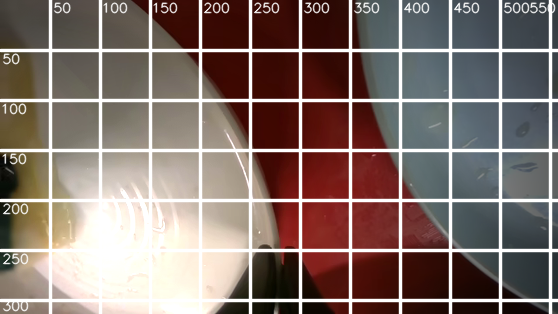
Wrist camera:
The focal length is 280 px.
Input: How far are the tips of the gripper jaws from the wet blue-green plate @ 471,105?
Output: Looks like 7.3 centimeters.
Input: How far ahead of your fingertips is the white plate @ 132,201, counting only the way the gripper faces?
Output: Still 2.5 centimeters.
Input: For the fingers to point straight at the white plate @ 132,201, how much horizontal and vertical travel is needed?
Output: Go 5.9 centimeters left and 0.6 centimeters up.
